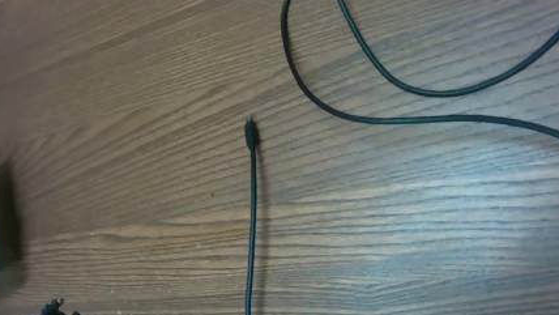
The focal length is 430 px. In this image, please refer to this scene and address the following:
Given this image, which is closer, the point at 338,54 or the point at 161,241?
the point at 338,54

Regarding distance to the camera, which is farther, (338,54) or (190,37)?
(190,37)

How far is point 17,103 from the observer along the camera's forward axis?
0.543 metres

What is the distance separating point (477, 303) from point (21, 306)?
18.67 inches

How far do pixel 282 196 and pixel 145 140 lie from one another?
0.167 meters

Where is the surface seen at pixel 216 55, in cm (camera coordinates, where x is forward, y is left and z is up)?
(41.9, 6.1, 9.8)

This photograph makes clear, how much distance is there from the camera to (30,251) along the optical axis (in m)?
0.485

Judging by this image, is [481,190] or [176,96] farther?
[176,96]

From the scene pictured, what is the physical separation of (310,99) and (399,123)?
0.261 ft

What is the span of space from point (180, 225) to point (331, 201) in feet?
0.492

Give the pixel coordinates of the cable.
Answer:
[254, 248]

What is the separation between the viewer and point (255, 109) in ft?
1.275

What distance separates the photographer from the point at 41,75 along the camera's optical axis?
532mm

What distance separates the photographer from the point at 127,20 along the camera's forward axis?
48.3 cm

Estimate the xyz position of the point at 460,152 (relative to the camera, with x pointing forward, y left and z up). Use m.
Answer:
(0.304, -0.132, 0.004)

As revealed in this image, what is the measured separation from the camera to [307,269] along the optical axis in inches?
13.32

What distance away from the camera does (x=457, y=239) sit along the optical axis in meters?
0.294

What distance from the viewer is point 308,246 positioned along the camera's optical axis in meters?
0.342
